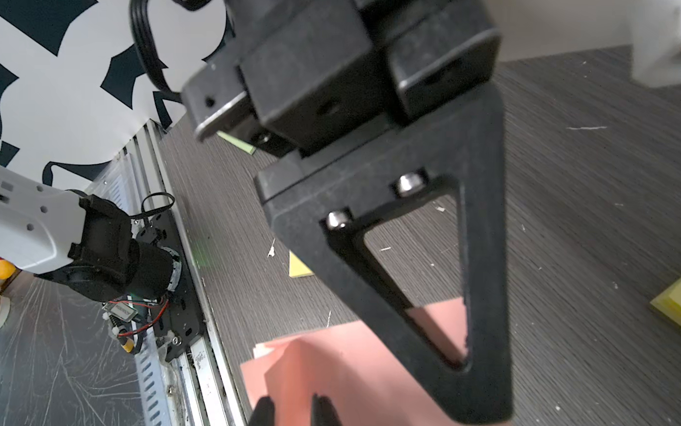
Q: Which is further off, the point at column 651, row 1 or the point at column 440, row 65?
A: The point at column 651, row 1
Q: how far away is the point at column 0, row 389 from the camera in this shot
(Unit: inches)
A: 19.5 inches
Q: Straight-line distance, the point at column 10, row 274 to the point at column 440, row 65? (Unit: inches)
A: 35.6 inches
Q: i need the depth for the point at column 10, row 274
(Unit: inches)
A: 23.7 inches
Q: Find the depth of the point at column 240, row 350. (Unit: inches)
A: 13.1 inches
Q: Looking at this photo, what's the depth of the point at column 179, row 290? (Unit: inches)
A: 15.1 inches
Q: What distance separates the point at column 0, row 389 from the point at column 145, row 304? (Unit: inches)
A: 16.8 inches
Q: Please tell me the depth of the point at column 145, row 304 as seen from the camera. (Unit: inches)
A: 14.5 inches
